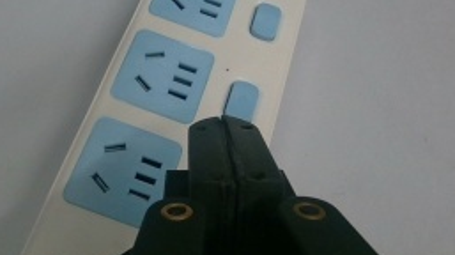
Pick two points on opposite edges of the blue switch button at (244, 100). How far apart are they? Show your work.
True size ≈ 1.2 cm
Opposite edges: (228, 95), (255, 104)
Size in the image = √((255 - 228)² + (104 - 95)²) = 28 px
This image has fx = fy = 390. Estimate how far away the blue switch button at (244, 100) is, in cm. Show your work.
Distance = focal length × true size / size in the image = 390 × 1.2 / 28 = 16.7 cm
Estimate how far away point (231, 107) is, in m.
0.153
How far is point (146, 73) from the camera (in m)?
0.154
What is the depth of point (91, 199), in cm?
13.4
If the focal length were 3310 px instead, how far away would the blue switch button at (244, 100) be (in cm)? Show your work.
Distance = focal length × true size / size in the image = 3310 × 1.2 / 28 = 141.9 cm
